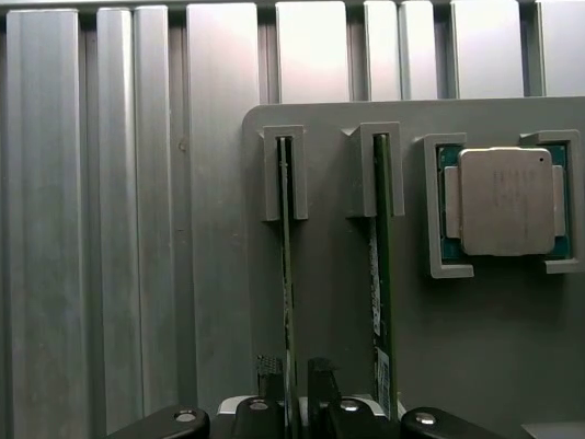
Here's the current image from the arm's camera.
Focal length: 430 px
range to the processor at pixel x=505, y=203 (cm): 17.3
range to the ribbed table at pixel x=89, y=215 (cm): 18.5
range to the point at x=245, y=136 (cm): 18.3
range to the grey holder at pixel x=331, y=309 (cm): 18.2
